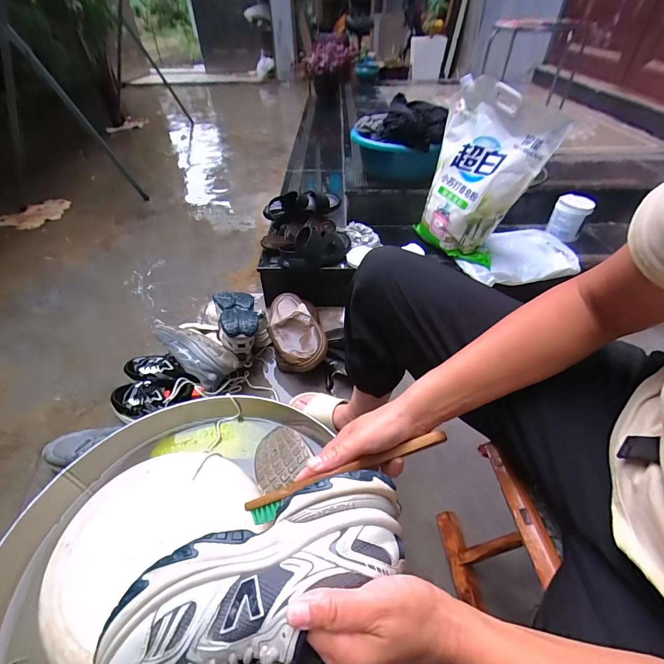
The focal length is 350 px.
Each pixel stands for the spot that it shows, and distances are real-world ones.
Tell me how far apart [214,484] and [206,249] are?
1130 mm

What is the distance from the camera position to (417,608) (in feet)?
0.784

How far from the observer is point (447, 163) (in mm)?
1034

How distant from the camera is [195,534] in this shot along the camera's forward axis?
21.19 inches

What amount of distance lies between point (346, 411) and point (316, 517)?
48.3 cm

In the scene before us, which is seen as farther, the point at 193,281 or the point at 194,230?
the point at 194,230

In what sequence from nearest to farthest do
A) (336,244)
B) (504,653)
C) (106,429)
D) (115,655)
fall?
(504,653) → (115,655) → (106,429) → (336,244)

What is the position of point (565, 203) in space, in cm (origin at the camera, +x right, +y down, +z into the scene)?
(77.1, -42.2, 114.8)

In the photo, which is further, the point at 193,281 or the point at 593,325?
the point at 193,281

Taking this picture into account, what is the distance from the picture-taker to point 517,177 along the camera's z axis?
911 mm

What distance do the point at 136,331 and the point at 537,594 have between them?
4.196ft

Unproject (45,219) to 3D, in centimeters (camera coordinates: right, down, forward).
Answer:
(-136.8, -53.6, 166.0)

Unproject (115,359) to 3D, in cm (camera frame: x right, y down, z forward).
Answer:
(-70.2, 9.0, 113.1)

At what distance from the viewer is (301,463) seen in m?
0.647

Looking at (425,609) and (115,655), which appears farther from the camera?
(115,655)

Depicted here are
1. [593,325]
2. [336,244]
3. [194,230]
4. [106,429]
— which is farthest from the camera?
[194,230]

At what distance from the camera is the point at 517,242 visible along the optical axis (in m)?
1.182

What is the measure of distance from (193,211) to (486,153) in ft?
5.495

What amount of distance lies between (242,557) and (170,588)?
59 millimetres

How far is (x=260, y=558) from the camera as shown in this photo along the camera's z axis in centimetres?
28.7

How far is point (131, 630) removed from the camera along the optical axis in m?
0.272

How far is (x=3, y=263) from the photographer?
1421mm

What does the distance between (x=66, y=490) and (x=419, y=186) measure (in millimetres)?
1240
